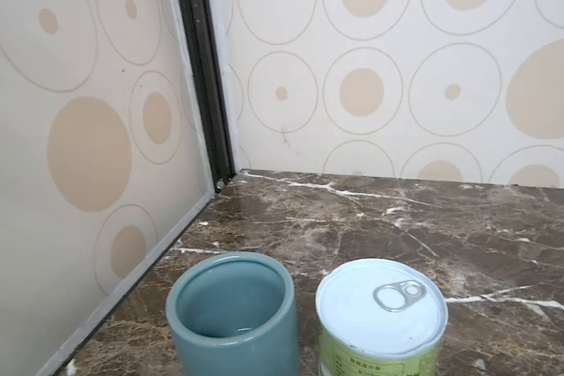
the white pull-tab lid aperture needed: 7 centimeters
